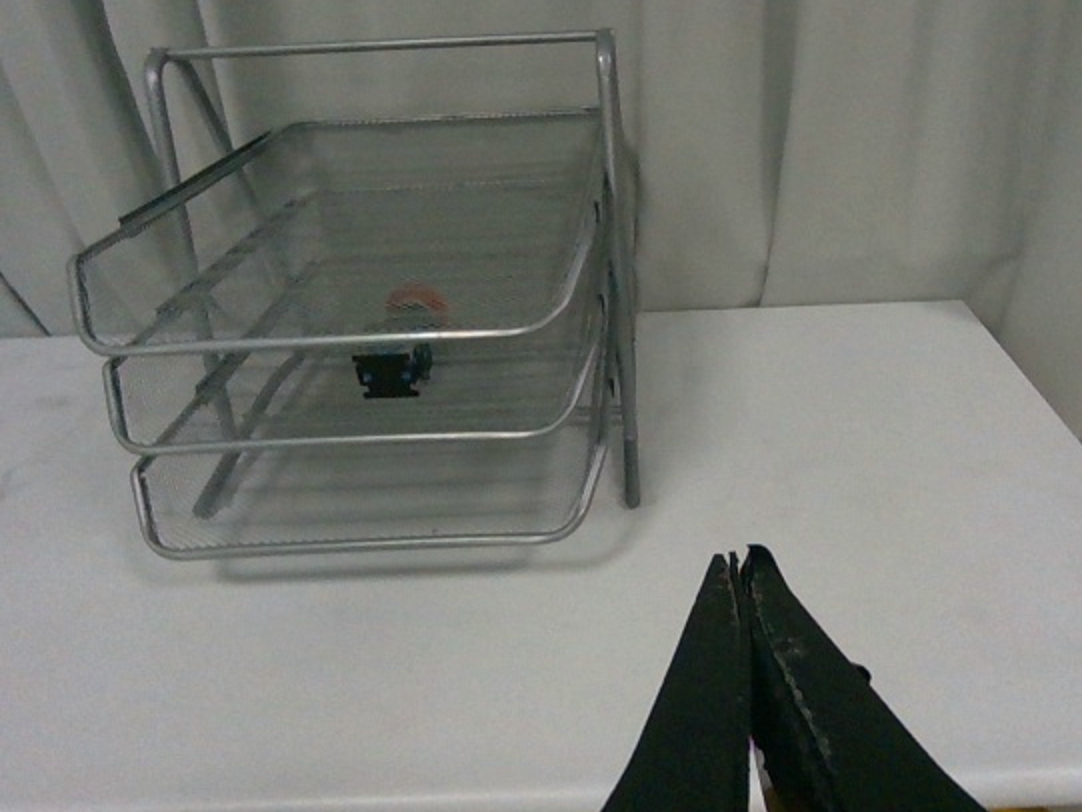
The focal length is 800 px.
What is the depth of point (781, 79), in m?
0.620
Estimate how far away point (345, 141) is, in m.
0.631
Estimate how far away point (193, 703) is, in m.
0.388
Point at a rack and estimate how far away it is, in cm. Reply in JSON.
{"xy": [313, 383], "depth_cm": 62.5}
